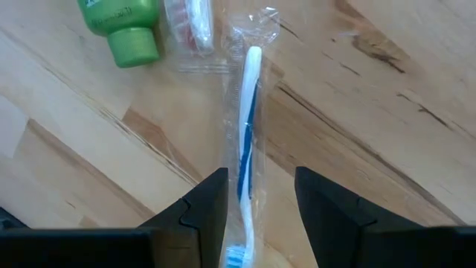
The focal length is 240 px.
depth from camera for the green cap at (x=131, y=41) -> Roughly 11.6 cm.
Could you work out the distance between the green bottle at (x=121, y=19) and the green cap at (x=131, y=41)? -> Roughly 1.0 cm.
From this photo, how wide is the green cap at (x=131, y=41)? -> Roughly 2.1 cm.
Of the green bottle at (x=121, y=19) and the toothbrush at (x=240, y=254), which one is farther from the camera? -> The toothbrush.
